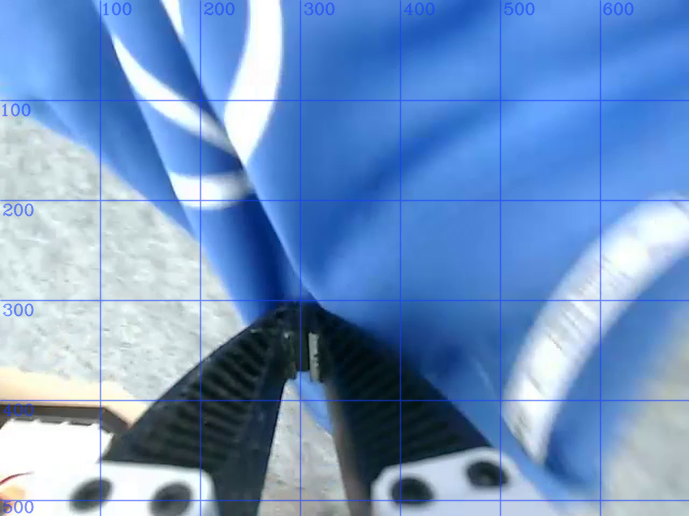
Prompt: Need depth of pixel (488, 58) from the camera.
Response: approx. 94 mm

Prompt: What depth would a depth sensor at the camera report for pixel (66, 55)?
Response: approx. 111 mm

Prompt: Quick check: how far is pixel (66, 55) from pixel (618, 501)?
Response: approx. 236 mm

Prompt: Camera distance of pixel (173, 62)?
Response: approx. 107 mm

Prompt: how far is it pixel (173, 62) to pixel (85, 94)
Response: approx. 26 mm

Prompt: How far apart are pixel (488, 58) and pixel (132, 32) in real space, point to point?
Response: approx. 74 mm

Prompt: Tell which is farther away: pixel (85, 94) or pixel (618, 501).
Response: pixel (618, 501)

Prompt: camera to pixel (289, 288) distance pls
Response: approx. 139 mm

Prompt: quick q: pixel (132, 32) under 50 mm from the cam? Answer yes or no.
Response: no

